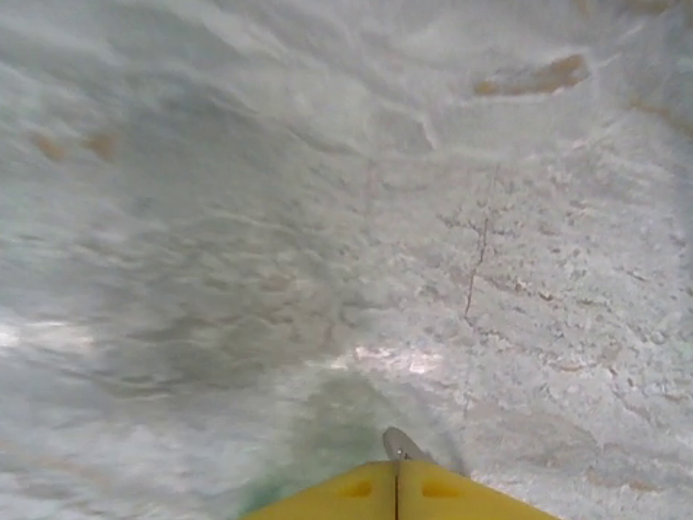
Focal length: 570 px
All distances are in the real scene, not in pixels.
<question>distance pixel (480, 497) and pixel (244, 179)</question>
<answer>Around 64 millimeters</answer>
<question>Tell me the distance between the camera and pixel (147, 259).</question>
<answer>Around 102 millimeters</answer>
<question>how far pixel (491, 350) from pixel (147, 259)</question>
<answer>Around 73 millimeters</answer>
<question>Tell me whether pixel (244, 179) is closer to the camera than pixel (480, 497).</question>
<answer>No</answer>
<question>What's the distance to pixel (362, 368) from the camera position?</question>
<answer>Around 118 millimeters</answer>
